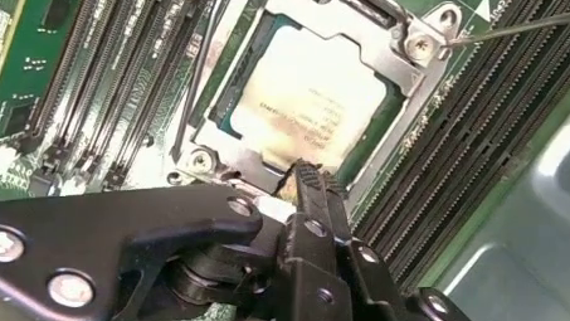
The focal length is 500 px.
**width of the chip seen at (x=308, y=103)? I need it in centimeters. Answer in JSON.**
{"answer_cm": 4.3}

